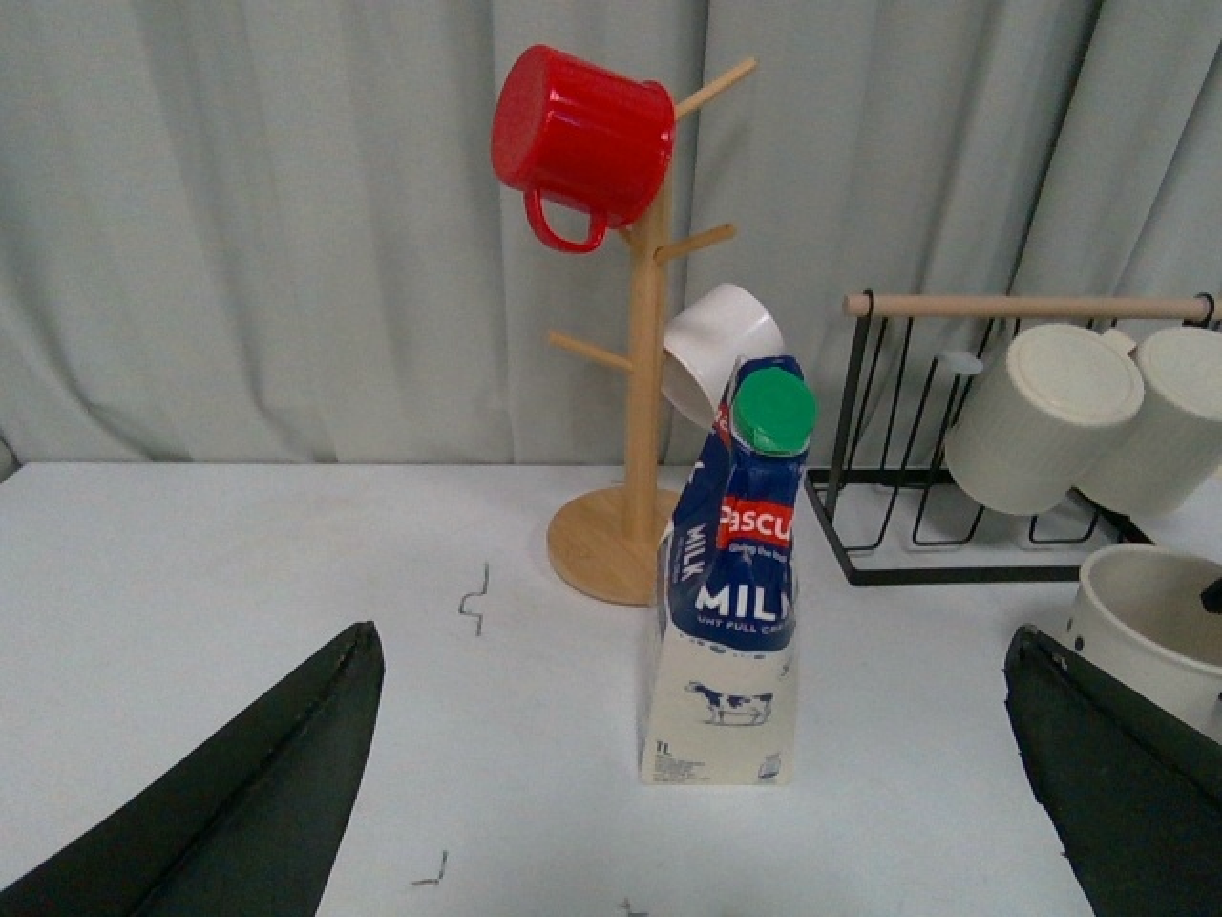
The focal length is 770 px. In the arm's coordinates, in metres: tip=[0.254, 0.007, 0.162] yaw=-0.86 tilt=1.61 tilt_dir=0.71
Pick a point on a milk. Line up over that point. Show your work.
Milk: at (736, 575)
Where the gripper would land: below the image
Offset right in the image ~ 0.047 m
Offset up in the image ~ 0.171 m
Image right, in the arm's axes = (cos(yaw), sin(yaw)) = (cos(-0.86), sin(-0.86)) = (0.652, -0.758)
Image up, in the arm's axes = (-sin(yaw), cos(yaw)) = (0.758, 0.652)
Move = offset right * image right + offset up * image up = 0.047 * (0.652, -0.758) + 0.171 * (0.758, 0.652) = (0.160, 0.076) m
New position = tip + move = (0.254, 0.007) + (0.160, 0.076) = (0.414, 0.083) m
Distance to move = sqrt(0.160**2 + 0.076**2) = 0.177 m
Lined up to begin with (within 0.02 m)? 0.177 >= 0.02, so no
